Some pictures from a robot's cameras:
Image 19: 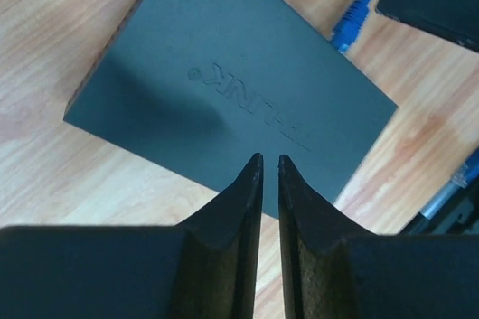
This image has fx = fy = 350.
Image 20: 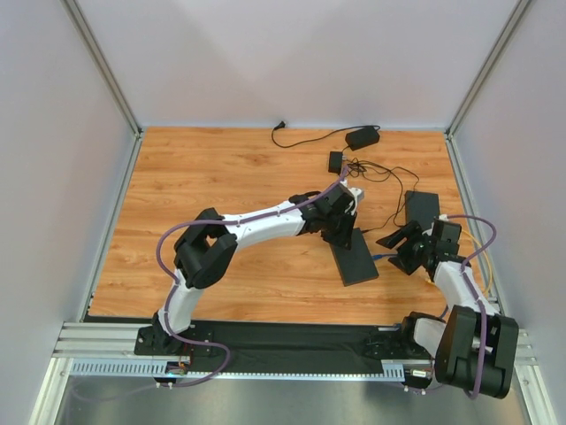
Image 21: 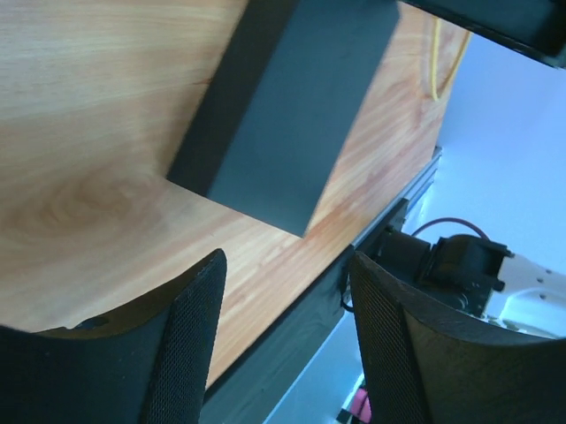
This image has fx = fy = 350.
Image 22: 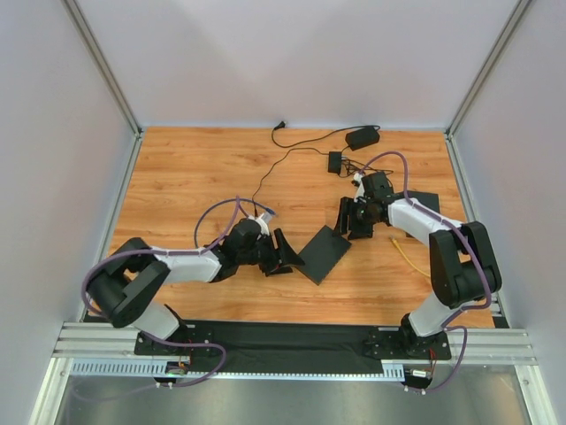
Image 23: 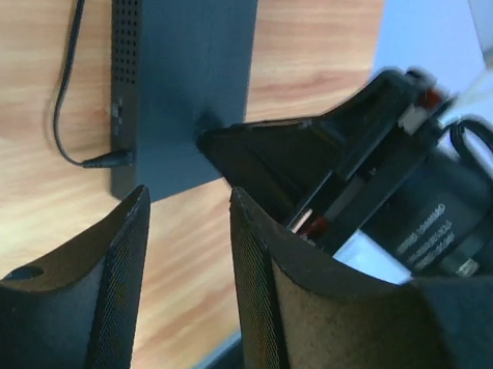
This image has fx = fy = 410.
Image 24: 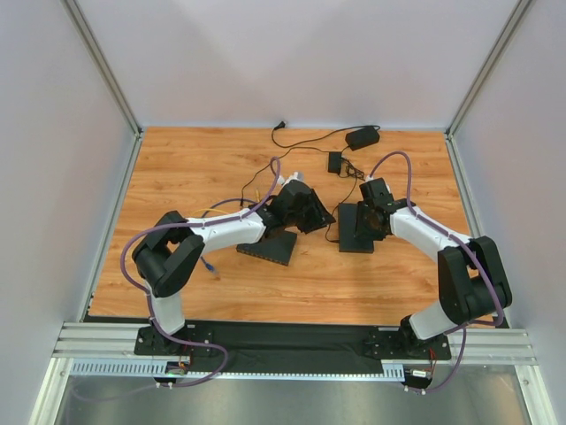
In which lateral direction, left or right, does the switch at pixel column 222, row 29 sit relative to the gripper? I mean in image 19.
Left
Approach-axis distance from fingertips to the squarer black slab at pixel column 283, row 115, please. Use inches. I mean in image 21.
Around 2.1 inches
